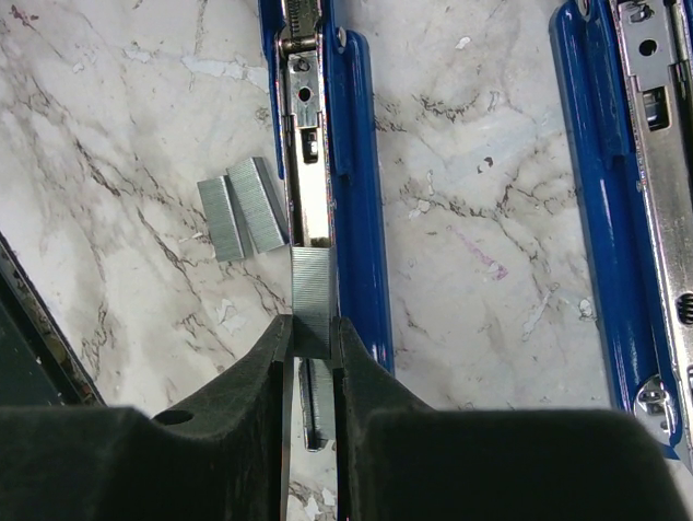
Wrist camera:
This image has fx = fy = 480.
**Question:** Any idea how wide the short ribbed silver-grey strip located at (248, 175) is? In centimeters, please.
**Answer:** 1.4 cm wide.

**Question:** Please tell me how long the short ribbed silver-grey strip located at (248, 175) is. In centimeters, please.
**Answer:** I'd guess 3.5 cm.

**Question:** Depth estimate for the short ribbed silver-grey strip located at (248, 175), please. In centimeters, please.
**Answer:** Roughly 17.9 cm.

